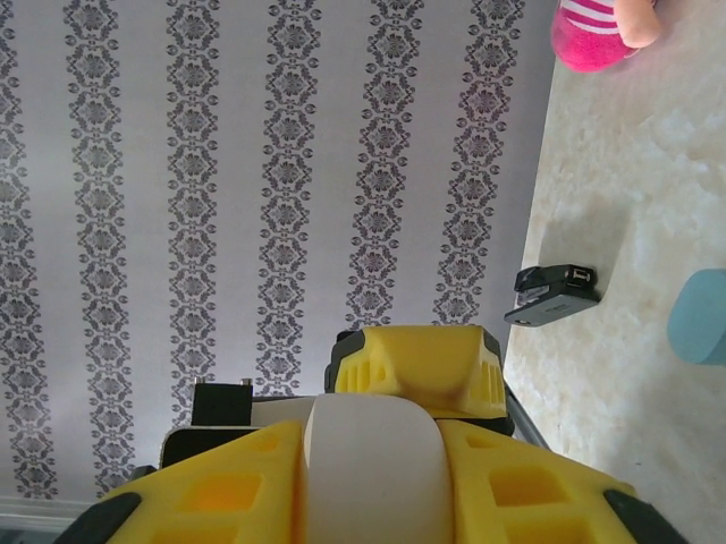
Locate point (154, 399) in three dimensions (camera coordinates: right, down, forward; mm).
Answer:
(-339, 200, 721)

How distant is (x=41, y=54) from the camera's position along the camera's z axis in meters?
0.595

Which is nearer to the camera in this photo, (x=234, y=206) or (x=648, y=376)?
(x=648, y=376)

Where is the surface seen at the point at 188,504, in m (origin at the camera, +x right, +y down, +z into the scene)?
(-0.026, 0.034, 0.066)

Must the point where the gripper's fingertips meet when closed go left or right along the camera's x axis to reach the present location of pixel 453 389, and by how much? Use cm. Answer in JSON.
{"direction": "right", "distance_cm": 2.1}

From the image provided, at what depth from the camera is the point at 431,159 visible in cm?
63.6

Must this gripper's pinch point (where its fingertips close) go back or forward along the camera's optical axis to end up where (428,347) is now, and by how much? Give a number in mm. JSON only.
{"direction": "forward", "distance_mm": 22}

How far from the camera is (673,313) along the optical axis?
0.278 m

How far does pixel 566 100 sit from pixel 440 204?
210 mm

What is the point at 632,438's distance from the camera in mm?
346

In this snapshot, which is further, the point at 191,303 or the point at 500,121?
the point at 191,303

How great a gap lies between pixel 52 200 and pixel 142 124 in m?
0.176

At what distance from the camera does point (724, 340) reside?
0.243 meters

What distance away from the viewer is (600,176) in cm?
42.6

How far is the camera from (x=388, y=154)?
24.96 inches

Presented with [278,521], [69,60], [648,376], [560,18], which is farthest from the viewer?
[69,60]

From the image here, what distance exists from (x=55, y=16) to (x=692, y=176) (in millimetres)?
747

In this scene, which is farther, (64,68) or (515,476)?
(64,68)

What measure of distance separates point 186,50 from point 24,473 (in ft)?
2.438

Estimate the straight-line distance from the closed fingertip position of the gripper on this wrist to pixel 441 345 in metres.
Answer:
0.035

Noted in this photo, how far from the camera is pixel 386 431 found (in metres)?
0.075

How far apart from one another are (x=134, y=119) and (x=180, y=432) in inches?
23.37

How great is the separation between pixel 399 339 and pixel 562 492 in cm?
5.9

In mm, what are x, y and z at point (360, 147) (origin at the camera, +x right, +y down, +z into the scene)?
(-4, -183, 632)

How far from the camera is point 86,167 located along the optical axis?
631 millimetres

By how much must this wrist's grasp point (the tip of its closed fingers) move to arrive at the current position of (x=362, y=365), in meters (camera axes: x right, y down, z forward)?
(-0.001, -0.010, 0.036)

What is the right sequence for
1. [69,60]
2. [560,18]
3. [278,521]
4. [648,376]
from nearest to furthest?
[278,521] < [648,376] < [560,18] < [69,60]
